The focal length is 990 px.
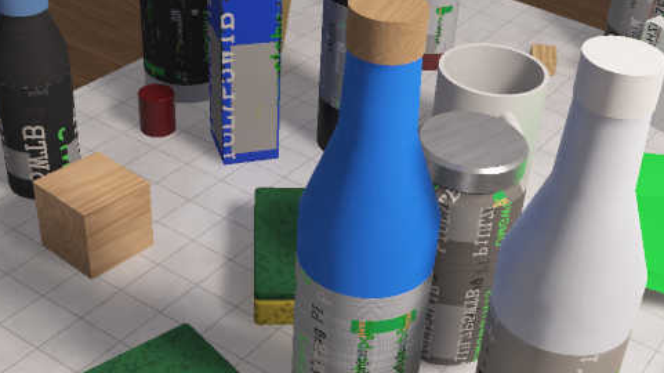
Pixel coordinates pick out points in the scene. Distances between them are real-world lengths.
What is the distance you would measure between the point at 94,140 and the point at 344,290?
34.9 centimetres

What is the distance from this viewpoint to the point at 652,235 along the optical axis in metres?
0.637

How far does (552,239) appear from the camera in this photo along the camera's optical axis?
0.368 meters

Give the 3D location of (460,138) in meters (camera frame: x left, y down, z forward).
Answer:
(-0.062, -0.023, 0.481)

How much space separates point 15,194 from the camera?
64.5 cm

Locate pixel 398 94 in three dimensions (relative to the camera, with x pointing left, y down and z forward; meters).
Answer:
(-0.025, -0.034, 0.369)

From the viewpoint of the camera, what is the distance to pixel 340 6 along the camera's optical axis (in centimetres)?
63.5

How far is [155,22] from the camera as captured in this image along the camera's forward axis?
0.718 meters

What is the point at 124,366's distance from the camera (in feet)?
1.549

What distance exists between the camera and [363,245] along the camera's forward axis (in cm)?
39.1

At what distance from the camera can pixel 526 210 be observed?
38.6cm

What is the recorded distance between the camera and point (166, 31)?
0.717 m

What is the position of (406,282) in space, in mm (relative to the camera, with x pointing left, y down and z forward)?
(-31, 39, 406)
